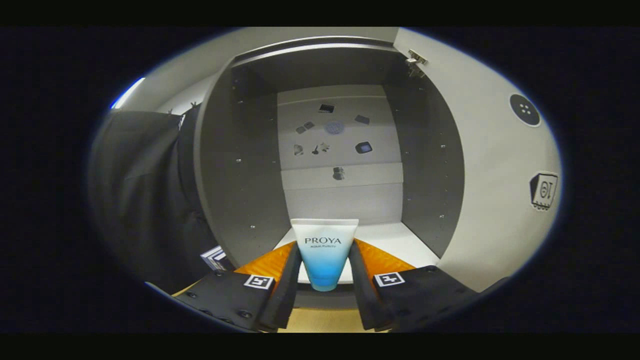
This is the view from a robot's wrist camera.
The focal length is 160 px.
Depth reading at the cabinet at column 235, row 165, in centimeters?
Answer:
approximately 27.5 centimetres
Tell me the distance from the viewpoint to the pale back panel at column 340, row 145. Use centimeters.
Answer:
approximately 50.6 centimetres
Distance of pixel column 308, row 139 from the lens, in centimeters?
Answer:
approximately 51.5 centimetres
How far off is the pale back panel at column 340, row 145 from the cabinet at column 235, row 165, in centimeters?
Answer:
approximately 33.7 centimetres
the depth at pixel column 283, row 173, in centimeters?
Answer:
approximately 53.0 centimetres
